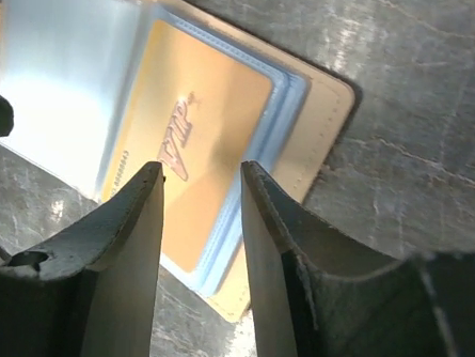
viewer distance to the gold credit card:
16.6 cm
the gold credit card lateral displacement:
0.1 cm left
